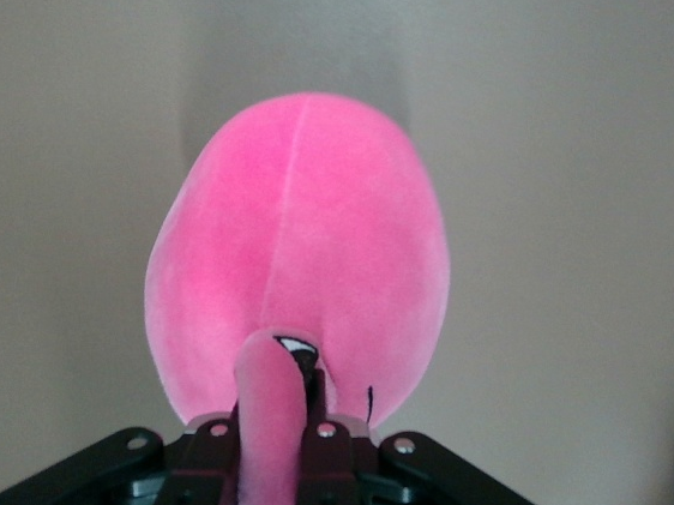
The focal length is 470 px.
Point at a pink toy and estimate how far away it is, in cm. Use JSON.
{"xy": [302, 235], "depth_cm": 18.5}
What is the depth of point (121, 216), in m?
0.34
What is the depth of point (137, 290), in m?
0.36
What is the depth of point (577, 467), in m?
0.39
